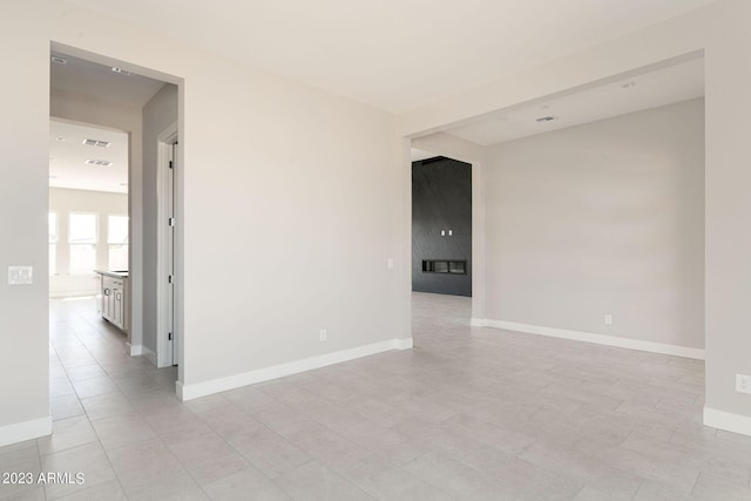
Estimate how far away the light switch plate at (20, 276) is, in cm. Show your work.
Opposite edges: (7, 275), (33, 275)
Actual span ≈ 16.6 cm
Span in the image = 33 − 7 = 26 px
Focal length ≈ 400 px
Depth = focal length × actual span ÷ span in the image = 400 × 16.6 ÷ 26 = 255.4 cm
